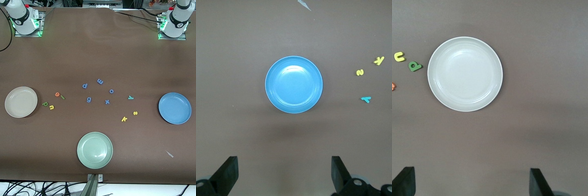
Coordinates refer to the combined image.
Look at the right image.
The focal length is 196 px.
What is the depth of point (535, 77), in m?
0.540
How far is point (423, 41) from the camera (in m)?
0.518
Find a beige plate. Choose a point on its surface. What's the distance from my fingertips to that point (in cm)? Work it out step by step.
Where the fingertips would meet: pixel (474, 172), depth ≈ 16.4 cm
Beige plate: pixel (465, 74), depth ≈ 53.4 cm
Forward = object depth - fingertip depth = 53.4 - 16.4 = 37.0 cm
Right of the fingertips ≈ -4.9 cm
Down from the fingertips ≈ -13.4 cm
Distance = √(forward² + right² + down²) = √(37.0² + (-4.9)² + (-13.4)²) = 39.7 cm
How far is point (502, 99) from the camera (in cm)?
55.4
